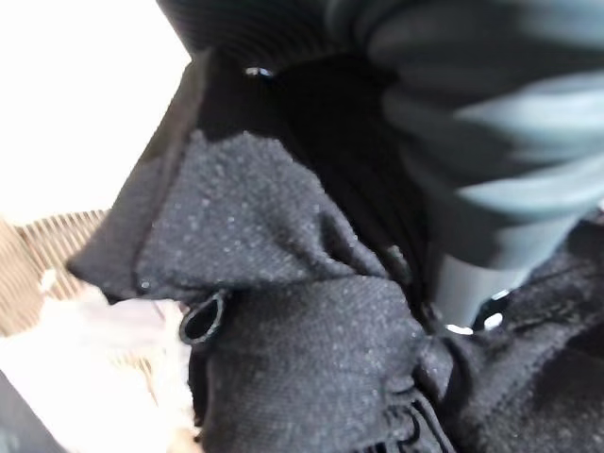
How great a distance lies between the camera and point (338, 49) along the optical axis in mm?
72

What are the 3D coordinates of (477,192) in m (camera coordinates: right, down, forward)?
(0.038, -0.011, 0.066)

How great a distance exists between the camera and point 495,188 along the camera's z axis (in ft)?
0.21

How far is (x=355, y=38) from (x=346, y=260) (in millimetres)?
46

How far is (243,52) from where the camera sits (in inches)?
3.39

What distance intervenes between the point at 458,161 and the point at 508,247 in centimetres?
2.7

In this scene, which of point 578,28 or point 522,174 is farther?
point 522,174

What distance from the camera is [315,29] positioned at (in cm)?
7.4

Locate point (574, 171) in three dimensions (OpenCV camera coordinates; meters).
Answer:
(0.053, -0.014, 0.058)

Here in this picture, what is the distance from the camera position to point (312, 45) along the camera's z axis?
0.08m

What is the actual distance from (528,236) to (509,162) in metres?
0.02

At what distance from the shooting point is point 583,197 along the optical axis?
0.06 meters

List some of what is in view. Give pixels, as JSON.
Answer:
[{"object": "black cloth", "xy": [284, 330]}]

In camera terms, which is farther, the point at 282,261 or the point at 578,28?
the point at 282,261

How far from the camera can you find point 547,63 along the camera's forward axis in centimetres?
4.3

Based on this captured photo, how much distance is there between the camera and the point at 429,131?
0.203 feet

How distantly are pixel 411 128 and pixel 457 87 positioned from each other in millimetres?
13

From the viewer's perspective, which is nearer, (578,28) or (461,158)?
(578,28)
